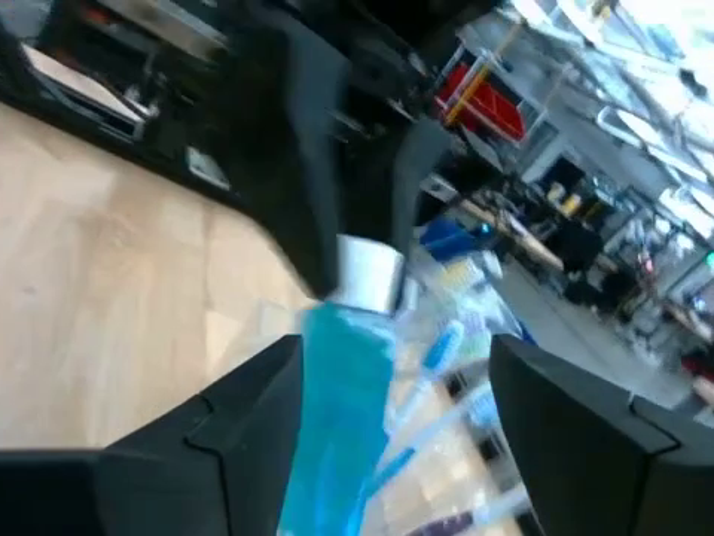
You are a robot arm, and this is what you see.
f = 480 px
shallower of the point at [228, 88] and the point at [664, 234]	the point at [228, 88]
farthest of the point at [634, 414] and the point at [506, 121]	the point at [506, 121]
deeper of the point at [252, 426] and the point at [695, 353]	the point at [695, 353]
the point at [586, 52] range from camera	491 centimetres
